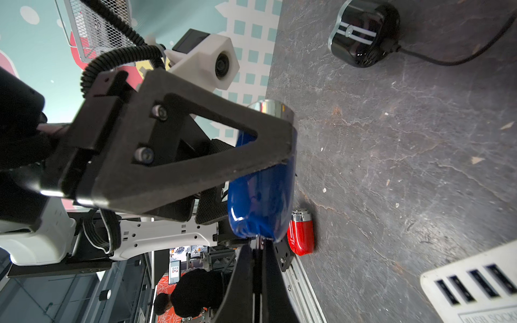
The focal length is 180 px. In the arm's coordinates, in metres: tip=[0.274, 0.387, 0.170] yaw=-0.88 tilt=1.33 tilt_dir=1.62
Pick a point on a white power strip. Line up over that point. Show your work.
White power strip: at (460, 292)
Going straight down, the gripper lands at: (449, 237)
Gap right in the picture ~ 0.016 m
Gap up in the picture ~ -0.024 m
Picture right, in the arm's axes = (cos(yaw), sin(yaw)) = (cos(-0.88), sin(-0.88)) = (0.637, -0.771)
Picture up, in the arm's axes = (-sin(yaw), cos(yaw)) = (0.771, 0.637)
Move = gap right * picture right + gap up * picture up = 0.016 * (0.637, -0.771) + (-0.024) * (0.771, 0.637) = (-0.008, -0.028) m
Goal = tip + move = (0.274, 0.387) + (-0.008, -0.028) = (0.266, 0.359) m
Distance to move = sqrt((-0.008)**2 + (-0.028)**2) = 0.029 m
Lined up already (within 0.02 m)? 0.029 >= 0.02, so no
